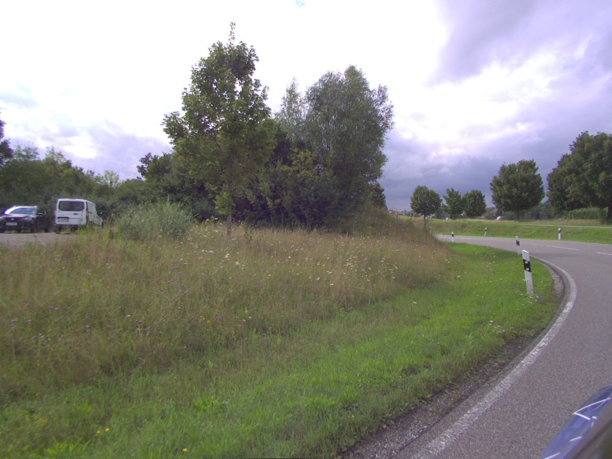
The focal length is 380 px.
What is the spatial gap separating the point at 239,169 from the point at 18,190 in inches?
1044

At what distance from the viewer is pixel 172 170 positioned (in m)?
26.9

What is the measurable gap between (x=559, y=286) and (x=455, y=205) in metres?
62.1

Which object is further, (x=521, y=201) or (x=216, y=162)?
(x=521, y=201)

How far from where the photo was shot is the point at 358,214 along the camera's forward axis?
23226 millimetres

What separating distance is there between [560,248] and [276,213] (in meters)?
17.3

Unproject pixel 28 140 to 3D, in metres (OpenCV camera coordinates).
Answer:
(-23.05, -7.15, 29.96)

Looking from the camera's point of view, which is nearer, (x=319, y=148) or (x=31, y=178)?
(x=319, y=148)

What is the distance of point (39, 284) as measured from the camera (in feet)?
17.4

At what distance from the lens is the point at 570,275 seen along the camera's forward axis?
1235 cm

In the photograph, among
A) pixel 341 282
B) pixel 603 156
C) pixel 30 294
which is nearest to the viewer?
pixel 30 294

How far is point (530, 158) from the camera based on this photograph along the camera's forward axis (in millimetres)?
60943

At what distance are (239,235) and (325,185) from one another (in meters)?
10.7

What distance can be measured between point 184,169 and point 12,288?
23150 millimetres

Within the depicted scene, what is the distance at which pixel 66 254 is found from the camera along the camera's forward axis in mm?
7184

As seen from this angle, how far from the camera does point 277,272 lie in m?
8.52

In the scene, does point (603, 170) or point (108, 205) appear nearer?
point (108, 205)

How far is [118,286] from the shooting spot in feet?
18.2

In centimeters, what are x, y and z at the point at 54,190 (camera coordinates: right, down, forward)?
(-2065, -308, 2986)

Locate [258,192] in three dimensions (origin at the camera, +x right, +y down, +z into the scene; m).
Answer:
(-2.84, -2.11, 22.55)

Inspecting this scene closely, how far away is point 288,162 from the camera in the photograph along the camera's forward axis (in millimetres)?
23808

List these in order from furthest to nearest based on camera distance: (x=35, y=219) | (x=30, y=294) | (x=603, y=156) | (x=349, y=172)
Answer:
(x=603, y=156), (x=349, y=172), (x=35, y=219), (x=30, y=294)

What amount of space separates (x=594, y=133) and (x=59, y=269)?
179ft
